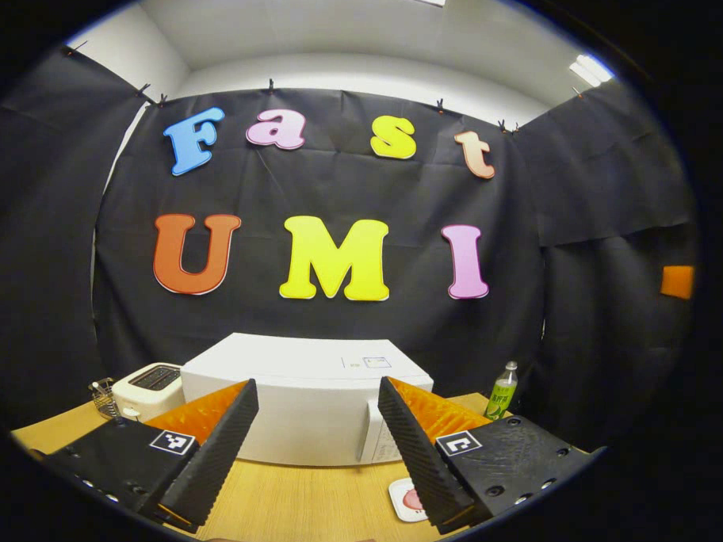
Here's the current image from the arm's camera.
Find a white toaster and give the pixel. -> <147, 389>
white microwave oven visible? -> Yes.
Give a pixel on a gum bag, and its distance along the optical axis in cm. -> I can't find the gum bag in this picture.
